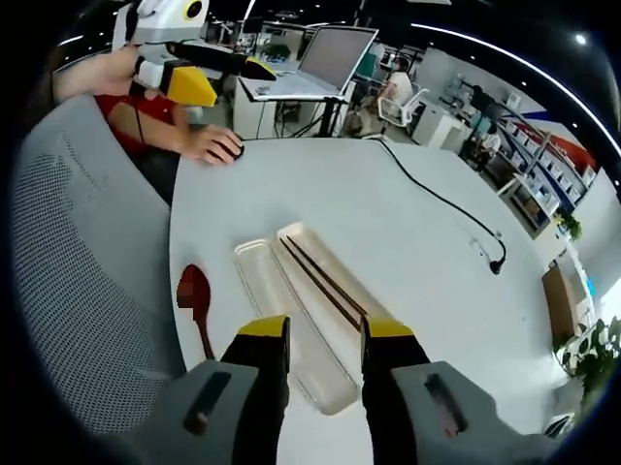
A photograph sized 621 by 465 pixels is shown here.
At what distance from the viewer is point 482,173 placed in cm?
345.2

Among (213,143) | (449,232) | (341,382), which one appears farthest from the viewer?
(449,232)

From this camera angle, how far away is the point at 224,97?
2.83 m

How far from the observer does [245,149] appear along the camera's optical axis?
436 millimetres

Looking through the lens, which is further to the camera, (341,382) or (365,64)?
(365,64)

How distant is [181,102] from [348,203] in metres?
0.32

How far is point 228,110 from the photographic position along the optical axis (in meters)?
2.44

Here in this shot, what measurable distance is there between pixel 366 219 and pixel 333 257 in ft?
0.39

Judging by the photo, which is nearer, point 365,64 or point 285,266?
point 285,266

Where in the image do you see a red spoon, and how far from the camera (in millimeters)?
(197,302), 195 millimeters

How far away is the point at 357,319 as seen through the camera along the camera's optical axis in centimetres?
23.5

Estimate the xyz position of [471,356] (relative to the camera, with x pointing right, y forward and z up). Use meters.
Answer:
(0.242, 0.214, -0.210)

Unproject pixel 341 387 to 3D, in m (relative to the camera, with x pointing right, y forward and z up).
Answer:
(0.022, 0.175, -0.178)

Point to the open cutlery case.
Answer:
(335, 295)

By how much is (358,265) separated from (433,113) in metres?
3.66

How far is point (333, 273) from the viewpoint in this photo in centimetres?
27.2

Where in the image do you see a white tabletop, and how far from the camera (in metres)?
(408,242), 0.348 metres

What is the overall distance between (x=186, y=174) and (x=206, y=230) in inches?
6.41

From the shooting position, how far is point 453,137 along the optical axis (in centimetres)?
306.4

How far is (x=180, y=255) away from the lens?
0.24 meters
